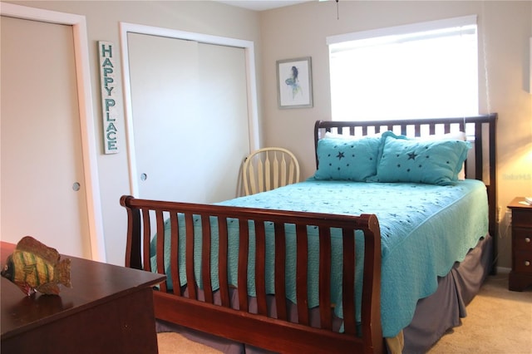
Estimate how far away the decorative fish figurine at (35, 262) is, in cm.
109.5
